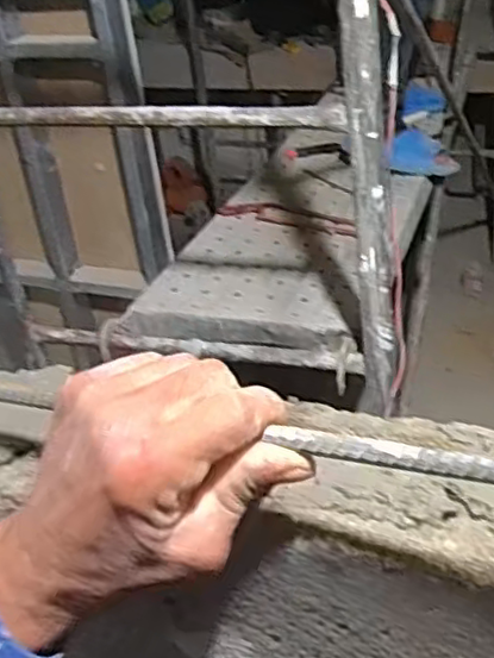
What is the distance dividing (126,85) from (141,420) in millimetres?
1494

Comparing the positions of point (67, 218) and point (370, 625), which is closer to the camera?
point (370, 625)

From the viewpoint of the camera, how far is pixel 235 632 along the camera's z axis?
0.39m

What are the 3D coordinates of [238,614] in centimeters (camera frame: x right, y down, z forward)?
(-0.3, 13.5, 37.6)

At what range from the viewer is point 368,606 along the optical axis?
0.34 m

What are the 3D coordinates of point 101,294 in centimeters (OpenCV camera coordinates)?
(-40.8, -10.3, 215.5)

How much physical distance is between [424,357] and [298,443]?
2.44 m

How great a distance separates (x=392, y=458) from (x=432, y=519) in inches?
2.70

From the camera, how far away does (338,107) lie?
0.88m

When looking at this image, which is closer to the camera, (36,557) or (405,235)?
(36,557)

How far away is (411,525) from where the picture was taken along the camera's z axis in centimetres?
33.3

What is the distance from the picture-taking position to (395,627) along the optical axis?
13.50 inches

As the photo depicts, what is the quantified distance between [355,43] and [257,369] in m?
0.52

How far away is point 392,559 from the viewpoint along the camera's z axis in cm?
32.2

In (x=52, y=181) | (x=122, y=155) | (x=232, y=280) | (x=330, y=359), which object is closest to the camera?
(x=330, y=359)

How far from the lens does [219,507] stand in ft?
1.00

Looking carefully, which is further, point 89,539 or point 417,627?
point 417,627

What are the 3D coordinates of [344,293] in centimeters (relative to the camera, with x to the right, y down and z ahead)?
(17.1, -6.3, 128.9)

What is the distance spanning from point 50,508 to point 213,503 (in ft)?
0.21

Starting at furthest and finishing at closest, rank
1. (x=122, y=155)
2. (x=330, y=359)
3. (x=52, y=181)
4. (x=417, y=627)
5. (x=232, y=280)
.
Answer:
1. (x=52, y=181)
2. (x=122, y=155)
3. (x=232, y=280)
4. (x=330, y=359)
5. (x=417, y=627)

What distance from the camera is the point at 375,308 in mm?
1013

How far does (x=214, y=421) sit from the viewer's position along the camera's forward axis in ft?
0.95

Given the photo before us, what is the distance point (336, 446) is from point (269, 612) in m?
0.12
